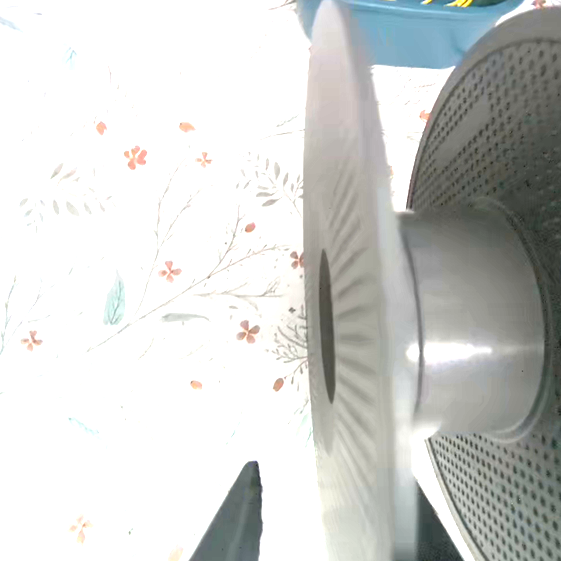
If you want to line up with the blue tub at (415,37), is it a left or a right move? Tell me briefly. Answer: right
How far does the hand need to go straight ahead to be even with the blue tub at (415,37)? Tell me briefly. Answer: The blue tub at (415,37): 9.0 inches.
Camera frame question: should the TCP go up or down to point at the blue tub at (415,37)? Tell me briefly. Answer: In the picture, up.
